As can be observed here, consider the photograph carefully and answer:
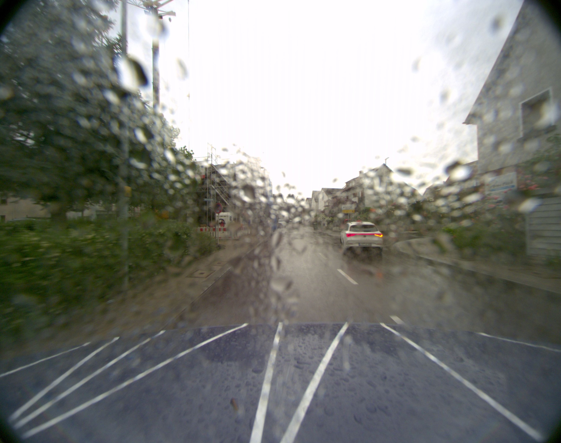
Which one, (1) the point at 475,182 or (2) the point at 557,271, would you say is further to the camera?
(1) the point at 475,182

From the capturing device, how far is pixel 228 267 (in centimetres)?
719

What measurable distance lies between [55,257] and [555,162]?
11.9 m

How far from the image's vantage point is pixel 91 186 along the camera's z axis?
17.5 feet

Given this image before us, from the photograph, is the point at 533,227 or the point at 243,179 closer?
the point at 533,227

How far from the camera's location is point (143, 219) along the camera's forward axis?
912 inches

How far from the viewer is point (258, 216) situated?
79.6 feet

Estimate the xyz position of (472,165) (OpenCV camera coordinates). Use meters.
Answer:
(29.99, -9.15, 30.97)

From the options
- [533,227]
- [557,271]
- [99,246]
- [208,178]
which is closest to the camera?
[99,246]

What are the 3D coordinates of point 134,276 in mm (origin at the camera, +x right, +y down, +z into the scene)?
(-3273, 1181, 4381)

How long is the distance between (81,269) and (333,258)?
25.1 feet

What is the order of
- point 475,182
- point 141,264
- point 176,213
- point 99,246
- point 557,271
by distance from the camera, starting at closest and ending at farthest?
1. point 99,246
2. point 141,264
3. point 557,271
4. point 176,213
5. point 475,182

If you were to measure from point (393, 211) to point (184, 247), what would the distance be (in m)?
22.7

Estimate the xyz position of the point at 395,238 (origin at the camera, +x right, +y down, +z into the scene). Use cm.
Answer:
(1297, 165, 2232)

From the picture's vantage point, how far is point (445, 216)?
2392 centimetres

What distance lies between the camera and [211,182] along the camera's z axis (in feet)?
67.5

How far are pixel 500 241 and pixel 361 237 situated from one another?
14.3ft

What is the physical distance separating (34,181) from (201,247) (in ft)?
14.6

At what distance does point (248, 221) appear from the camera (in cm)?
1828

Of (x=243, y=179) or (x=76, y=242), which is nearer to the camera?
(x=76, y=242)

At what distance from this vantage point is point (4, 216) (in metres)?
24.6

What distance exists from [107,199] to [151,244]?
2.49 metres

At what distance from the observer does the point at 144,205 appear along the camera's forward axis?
11.4 meters
